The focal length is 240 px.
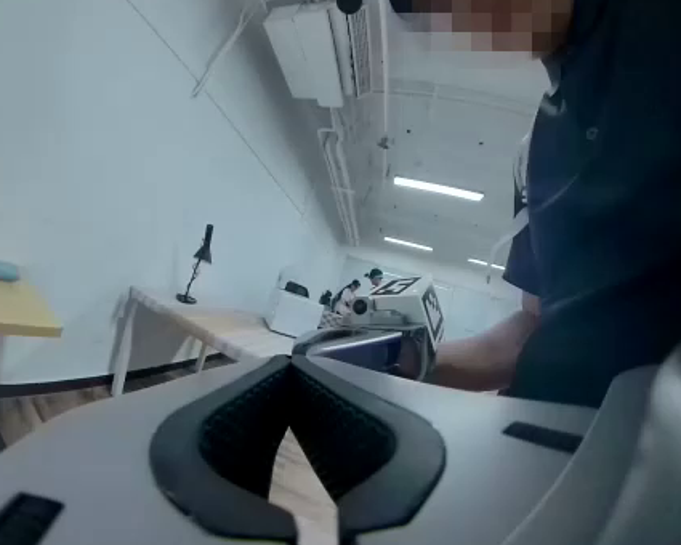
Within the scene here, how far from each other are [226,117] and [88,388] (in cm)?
220.8

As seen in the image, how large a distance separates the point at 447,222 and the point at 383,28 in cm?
575.2

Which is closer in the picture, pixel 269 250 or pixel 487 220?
pixel 269 250

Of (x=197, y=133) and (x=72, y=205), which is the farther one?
(x=197, y=133)

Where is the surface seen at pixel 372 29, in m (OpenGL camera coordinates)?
(0.407, 2.095, -1.535)

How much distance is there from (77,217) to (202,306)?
922 mm

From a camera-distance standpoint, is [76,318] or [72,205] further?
[76,318]

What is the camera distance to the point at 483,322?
6.78 m

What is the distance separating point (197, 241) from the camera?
1.66 m

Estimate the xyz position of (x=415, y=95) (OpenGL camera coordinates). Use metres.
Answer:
(0.935, 1.922, -2.290)

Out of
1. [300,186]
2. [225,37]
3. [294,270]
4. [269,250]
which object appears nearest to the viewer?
[225,37]

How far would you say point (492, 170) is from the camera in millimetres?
3697

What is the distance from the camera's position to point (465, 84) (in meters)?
2.01

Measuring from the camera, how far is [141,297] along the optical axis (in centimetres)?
107.3

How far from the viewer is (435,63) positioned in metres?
1.87

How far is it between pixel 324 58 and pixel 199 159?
1328 mm

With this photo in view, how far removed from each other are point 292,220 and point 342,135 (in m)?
1.39

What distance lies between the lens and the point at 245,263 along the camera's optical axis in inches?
97.24

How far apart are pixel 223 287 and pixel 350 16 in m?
2.54

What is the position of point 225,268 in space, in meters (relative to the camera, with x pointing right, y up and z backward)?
(-1.082, 0.017, -2.119)

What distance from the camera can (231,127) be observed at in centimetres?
159.8

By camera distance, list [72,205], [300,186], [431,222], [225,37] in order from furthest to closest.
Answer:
[431,222] → [300,186] → [225,37] → [72,205]

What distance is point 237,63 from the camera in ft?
4.51
